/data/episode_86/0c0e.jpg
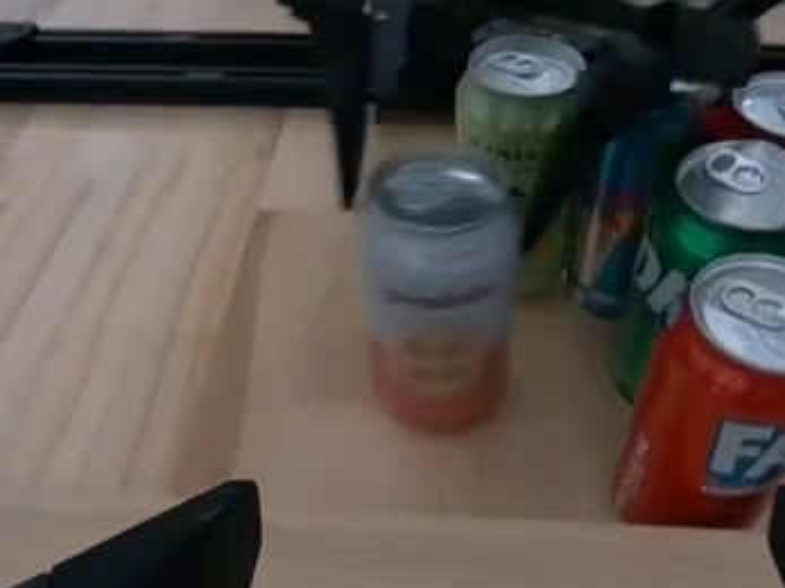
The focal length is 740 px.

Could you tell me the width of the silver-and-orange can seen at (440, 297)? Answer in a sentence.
To fit around the silver-and-orange can seen at (440, 297), the fingers should spread 0.059 metres.

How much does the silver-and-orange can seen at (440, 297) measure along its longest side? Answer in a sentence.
Based on the photo, the length of the silver-and-orange can seen at (440, 297) is estimated at 0.129 metres.

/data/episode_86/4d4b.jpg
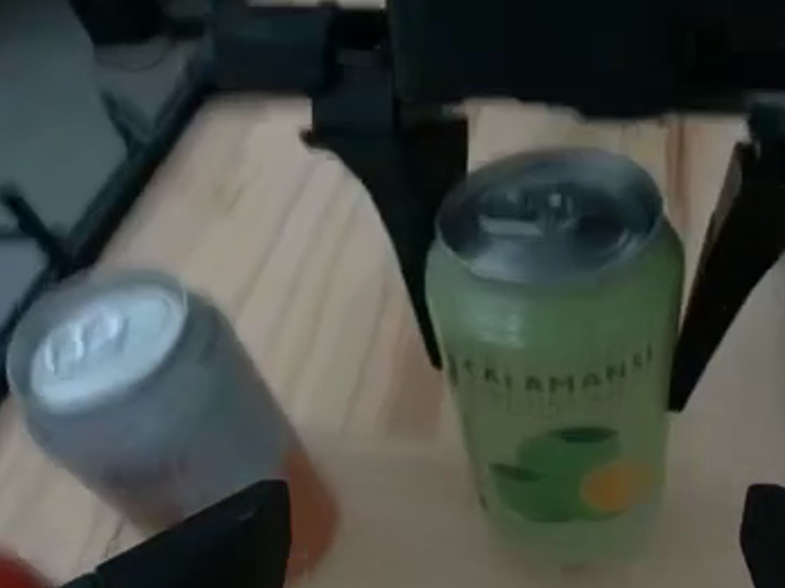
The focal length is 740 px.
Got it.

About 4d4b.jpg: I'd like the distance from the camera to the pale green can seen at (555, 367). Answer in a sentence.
The range from the camera to the pale green can seen at (555, 367) is 0.170 metres.

